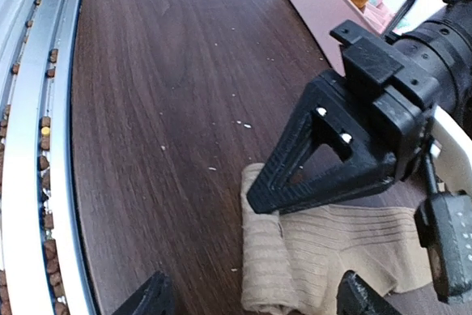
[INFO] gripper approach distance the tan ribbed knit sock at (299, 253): 5.4 centimetres.
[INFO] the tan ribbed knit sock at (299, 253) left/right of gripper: Right.
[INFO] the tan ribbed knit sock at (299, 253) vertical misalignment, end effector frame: 4.0 centimetres down.
